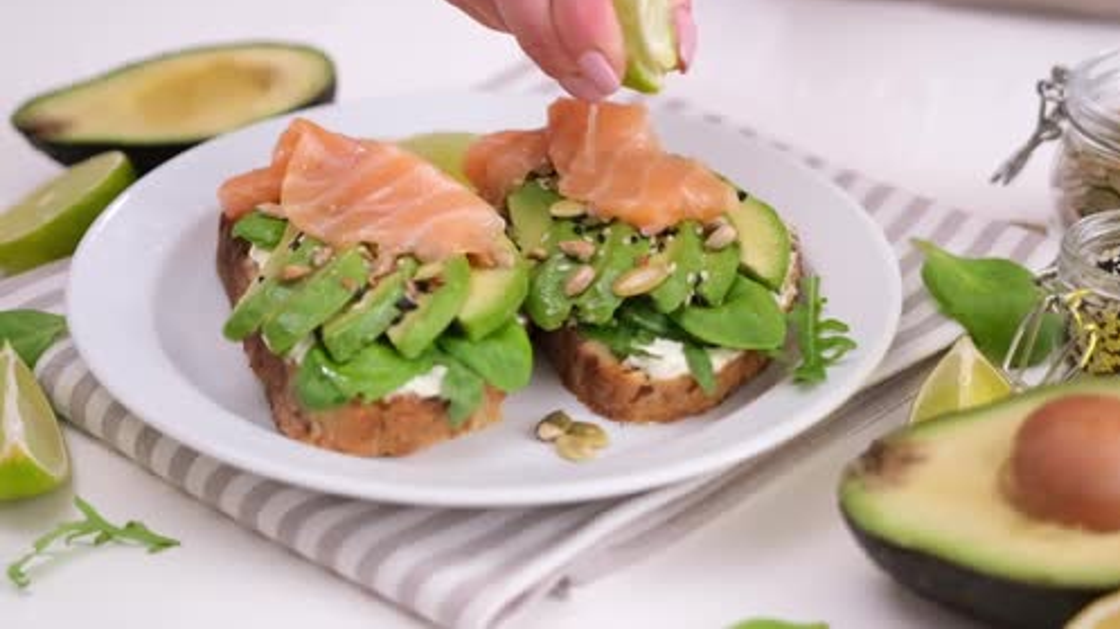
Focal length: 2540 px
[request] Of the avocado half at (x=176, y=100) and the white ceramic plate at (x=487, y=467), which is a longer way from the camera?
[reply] avocado half
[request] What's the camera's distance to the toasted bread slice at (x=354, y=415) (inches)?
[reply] 27.0
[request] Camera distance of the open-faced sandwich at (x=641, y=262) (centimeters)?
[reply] 72.8
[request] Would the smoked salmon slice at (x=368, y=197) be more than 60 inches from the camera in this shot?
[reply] no
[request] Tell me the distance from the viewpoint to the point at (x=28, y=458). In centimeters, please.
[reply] 67.7
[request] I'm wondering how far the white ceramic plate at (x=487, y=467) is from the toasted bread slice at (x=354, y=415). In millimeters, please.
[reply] 39
